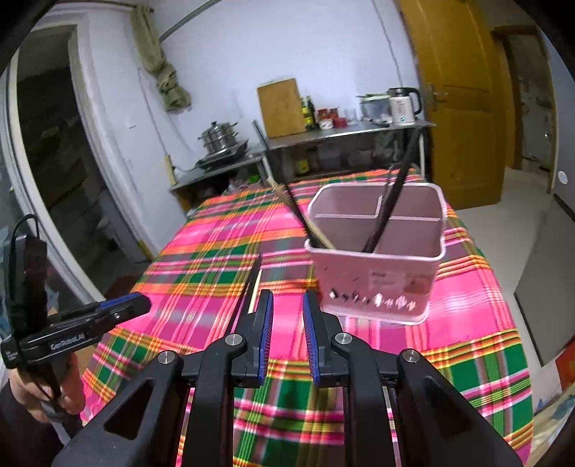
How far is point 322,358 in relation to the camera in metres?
0.071

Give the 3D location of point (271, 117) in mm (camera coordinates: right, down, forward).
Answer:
(-105, -929, 1481)

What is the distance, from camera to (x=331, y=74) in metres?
1.251

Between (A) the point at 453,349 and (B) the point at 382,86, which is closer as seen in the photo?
(A) the point at 453,349

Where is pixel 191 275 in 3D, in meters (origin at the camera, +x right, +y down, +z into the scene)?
(-0.201, 0.073, 0.440)

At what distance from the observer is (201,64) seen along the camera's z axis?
4.118ft

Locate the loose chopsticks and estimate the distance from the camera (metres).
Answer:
[252, 280], 0.376 metres

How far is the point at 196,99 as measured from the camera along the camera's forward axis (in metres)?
1.447

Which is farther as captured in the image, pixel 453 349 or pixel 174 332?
pixel 174 332

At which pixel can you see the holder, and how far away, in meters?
(377, 273), 0.207 meters

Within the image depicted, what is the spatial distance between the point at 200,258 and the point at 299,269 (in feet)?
0.820

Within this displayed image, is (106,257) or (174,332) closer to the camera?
(174,332)

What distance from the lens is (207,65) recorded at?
126.5 centimetres

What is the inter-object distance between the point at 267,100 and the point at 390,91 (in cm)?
88.5

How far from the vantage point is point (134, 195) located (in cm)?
115.5

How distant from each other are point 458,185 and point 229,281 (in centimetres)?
171.2

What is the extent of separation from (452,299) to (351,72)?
65.53 inches

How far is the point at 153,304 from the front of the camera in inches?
15.50

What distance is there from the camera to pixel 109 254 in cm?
246.3
